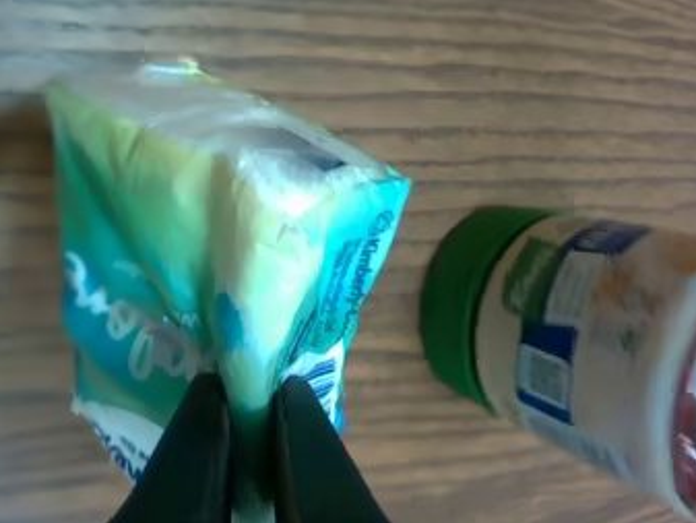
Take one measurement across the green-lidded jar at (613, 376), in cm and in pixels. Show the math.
Physical size ≈ 5.9 cm
Edge pixels: (585, 459), (664, 230)
Size in the image = sqrt((664 - 585)^2 + (459 - 230)^2) = 242 px
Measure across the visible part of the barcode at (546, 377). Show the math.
Physical size ≈ 1.4 cm
Edge pixels: (518, 366), (569, 387)
Size in the image = sqrt((569 - 518)^2 + (387 - 366)^2) = 55 px
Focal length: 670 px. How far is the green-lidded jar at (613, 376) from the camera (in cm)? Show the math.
Distance from the camera = focal length * physical size / size in the image = 670 * 5.9 / 242 = 16.3 cm
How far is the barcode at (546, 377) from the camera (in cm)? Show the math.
Distance from the camera = focal length * physical size / size in the image = 670 * 1.4 / 55 = 17.1 cm
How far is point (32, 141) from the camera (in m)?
0.151
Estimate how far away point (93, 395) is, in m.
0.124
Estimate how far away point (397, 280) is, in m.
0.205
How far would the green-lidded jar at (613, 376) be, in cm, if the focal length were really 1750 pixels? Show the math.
Distance from the camera = focal length * physical size / size in the image = 1750 * 5.9 / 242 = 42.7 cm
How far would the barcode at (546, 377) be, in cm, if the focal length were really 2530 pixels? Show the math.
Distance from the camera = focal length * physical size / size in the image = 2530 * 1.4 / 55 = 64.4 cm
